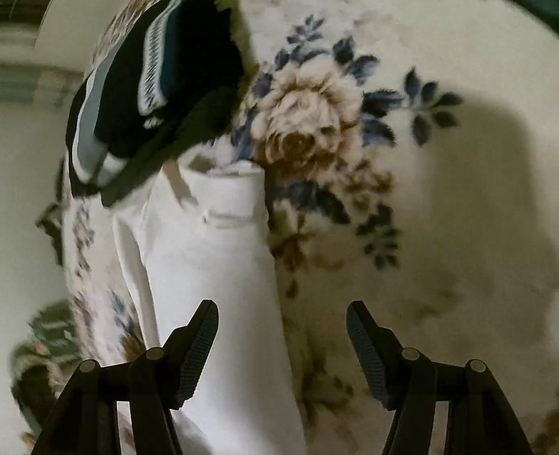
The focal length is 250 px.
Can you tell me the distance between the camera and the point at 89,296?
1.715 ft

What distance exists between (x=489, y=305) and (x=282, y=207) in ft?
0.625

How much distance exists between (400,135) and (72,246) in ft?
2.891

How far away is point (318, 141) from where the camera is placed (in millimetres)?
195

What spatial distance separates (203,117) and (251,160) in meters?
0.074

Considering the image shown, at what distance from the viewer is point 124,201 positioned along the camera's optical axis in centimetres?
36.7

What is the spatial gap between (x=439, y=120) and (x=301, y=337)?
0.216 meters

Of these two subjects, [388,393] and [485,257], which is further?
[485,257]

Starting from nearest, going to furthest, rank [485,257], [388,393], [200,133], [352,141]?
[388,393] → [485,257] → [352,141] → [200,133]

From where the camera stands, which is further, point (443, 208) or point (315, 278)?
point (315, 278)

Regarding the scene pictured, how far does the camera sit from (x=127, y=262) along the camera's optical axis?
0.281 metres

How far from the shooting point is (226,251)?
20.5 cm

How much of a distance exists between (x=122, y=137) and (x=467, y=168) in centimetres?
34.1

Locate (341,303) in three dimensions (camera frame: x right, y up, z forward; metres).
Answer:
(0.050, -0.061, 0.190)

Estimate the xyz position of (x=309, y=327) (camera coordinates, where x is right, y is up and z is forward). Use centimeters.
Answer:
(2.6, -8.7, 20.4)

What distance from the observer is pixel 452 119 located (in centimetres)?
14.0

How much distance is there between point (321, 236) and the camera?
197mm

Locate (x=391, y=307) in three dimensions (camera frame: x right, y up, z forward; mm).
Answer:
(86, -61, 170)

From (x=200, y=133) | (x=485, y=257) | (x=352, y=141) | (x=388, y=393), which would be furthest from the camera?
(x=200, y=133)

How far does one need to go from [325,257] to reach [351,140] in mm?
95

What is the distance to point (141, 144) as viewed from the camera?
253mm

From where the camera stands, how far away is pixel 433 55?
0.460ft
